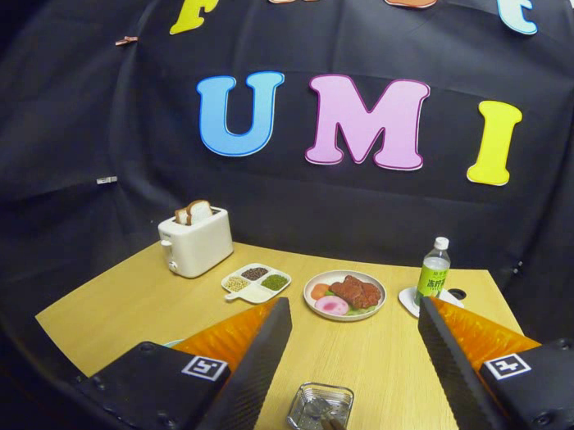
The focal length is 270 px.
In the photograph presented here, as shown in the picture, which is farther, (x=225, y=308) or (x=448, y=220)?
(x=448, y=220)

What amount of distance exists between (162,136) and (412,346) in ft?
3.712

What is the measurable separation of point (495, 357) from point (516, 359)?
0.013 m

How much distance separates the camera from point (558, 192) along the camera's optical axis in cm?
51.3

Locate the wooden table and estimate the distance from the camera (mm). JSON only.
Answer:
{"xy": [385, 367], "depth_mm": 389}

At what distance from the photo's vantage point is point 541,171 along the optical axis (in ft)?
1.720

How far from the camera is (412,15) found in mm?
505

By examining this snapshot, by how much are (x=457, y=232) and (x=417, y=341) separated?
0.440m

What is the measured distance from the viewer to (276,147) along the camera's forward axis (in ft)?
2.655

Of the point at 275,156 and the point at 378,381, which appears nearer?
the point at 378,381

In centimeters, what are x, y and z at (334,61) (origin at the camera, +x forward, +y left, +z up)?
(64.7, -10.9, 50.7)

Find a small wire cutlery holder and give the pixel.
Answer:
[320,406]

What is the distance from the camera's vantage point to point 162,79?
88.8cm

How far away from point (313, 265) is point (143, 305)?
52.3cm

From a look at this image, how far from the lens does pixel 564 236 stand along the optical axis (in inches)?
19.38

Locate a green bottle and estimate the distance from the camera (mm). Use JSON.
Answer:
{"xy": [433, 270], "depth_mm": 467}

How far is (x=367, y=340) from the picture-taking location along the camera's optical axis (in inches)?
18.58

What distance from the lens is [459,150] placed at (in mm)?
612

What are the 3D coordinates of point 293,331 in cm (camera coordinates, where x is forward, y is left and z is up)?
(52.4, 0.0, -28.2)

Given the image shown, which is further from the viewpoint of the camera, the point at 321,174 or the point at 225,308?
the point at 321,174
